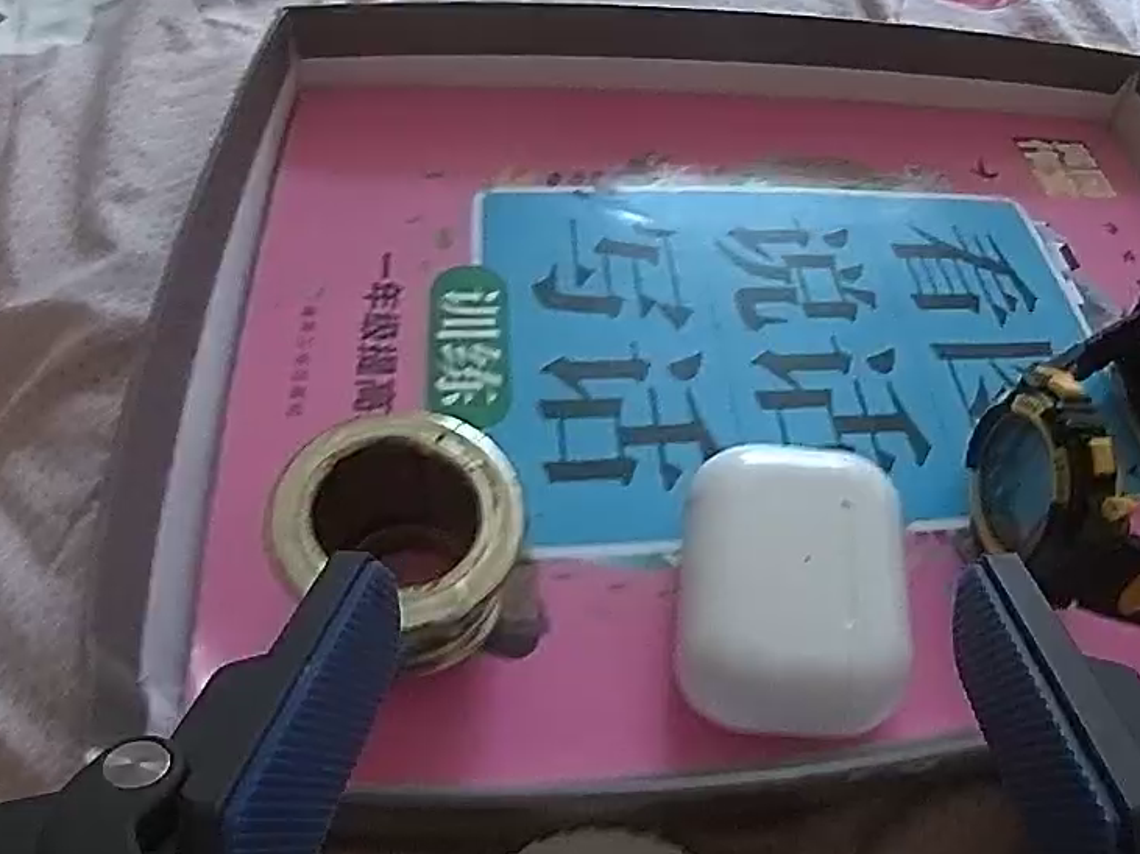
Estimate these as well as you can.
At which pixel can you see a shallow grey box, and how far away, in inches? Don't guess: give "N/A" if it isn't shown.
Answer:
(186, 338), 7.4 inches
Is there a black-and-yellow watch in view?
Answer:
yes
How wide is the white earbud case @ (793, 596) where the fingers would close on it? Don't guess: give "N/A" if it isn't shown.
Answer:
around 1.7 inches
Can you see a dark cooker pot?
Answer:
no
